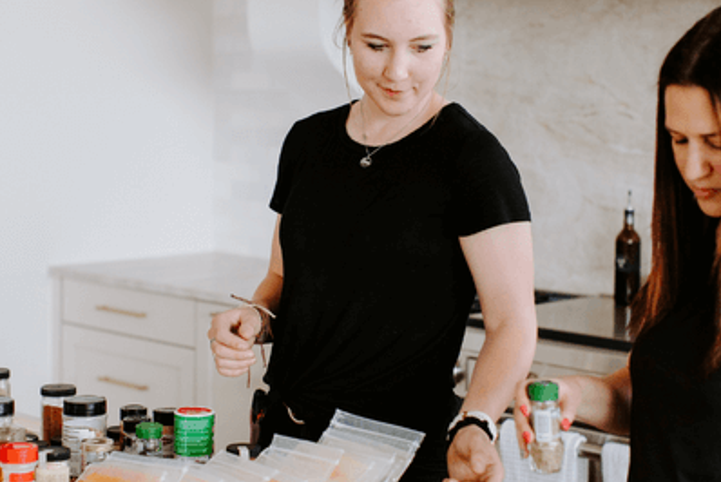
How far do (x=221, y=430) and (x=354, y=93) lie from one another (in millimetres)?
1150

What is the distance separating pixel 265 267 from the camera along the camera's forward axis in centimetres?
392

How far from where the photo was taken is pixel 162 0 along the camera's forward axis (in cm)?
397

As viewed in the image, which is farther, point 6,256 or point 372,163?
point 6,256

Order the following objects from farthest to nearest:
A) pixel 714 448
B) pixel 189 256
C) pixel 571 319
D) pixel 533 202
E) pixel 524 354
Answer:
pixel 189 256 → pixel 533 202 → pixel 571 319 → pixel 524 354 → pixel 714 448

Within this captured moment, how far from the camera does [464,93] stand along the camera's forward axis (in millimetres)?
3492

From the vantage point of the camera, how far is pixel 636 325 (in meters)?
1.36

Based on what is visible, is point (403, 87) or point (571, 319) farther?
point (571, 319)

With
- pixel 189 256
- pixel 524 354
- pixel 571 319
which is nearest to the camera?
pixel 524 354

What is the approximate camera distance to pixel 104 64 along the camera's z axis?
3818 mm

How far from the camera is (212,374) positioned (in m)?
3.43

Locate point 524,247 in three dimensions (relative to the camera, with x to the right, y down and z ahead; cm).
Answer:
(23, 1, 159)

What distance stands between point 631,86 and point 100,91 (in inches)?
70.6

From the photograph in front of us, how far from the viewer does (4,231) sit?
360 centimetres

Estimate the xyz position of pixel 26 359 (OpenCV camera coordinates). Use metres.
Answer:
(-1.09, 0.39, 3.70)

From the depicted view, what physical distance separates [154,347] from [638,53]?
173cm

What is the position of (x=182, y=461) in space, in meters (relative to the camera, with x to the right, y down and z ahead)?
(-0.22, 0.28, 1.42)

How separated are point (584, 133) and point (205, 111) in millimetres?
1581

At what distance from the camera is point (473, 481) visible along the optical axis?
139cm

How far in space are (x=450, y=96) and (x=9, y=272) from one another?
152cm

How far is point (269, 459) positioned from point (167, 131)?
275 cm

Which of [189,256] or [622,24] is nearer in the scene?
[622,24]

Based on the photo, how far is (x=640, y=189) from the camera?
3.09 metres
